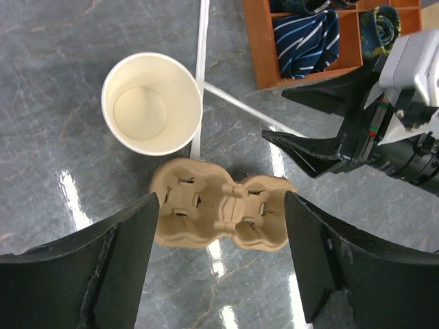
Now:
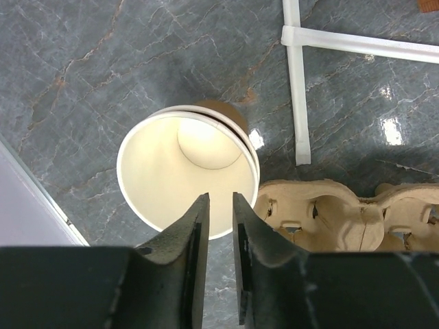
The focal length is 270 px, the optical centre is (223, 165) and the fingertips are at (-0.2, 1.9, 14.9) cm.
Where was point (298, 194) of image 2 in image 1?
[198, 170]
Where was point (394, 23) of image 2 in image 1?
[247, 90]
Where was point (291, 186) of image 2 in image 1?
[195, 163]
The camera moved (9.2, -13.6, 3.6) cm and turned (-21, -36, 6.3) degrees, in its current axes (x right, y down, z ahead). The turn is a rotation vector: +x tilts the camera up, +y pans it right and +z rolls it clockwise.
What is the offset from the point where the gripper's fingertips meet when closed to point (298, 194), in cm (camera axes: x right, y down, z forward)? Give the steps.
Same point in image 1: (198, 170)
Lens distortion: small
Corrected for the turn = (198, 170) rotated by (21, 36, -6.3) degrees = (385, 48)
Parallax in y = 48 - 194 = -146 px
Pixels from centre = 48 - 165 = -117 px
Depth = (focal length * move down - pixels from centre * move ahead) / parallax = (270 * (-13.6) - (-117) * 3.6) / (-146) = (-3672 - (-421.2)) / (-146) = -3250.8 / (-146) = 22.3 cm
Right of the camera = (x - centre x) * depth / focal length = (298 - 223) * 22.3 / 270 = 6.2 cm
Down from the camera = (y - centre y) * depth / focal length = (194 - 165) * 22.3 / 270 = 2.4 cm
Offset = (right, down, depth) - fingertips = (6.2, 2.4, 22.3) - (-0.2, 1.9, 14.9) = (6.4, 0.5, 7.4) cm
Between the fingers? no
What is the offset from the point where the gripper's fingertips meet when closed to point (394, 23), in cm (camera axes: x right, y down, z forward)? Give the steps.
Same point in image 1: (247, 90)
Lens distortion: small
Corrected for the turn = (247, 90) rotated by (21, 36, -6.3) degrees = (474, -111)
Parallax in y = -111 - 23 = -134 px
Pixels from centre = -111 - 165 = -276 px
Depth = (focal length * move down - pixels from centre * move ahead) / parallax = (270 * (-13.6) - (-276) * 3.6) / (-134) = (-3672 - (-993.6)) / (-134) = -2678.4 / (-134) = 20.0 cm
Right of the camera: about 12.9 cm
Down from the camera: about -10.7 cm
Offset = (right, down, depth) - fingertips = (12.9, -10.7, 20.0) - (-0.2, 1.9, 14.9) = (13.1, -12.6, 5.1) cm
Between the fingers? no
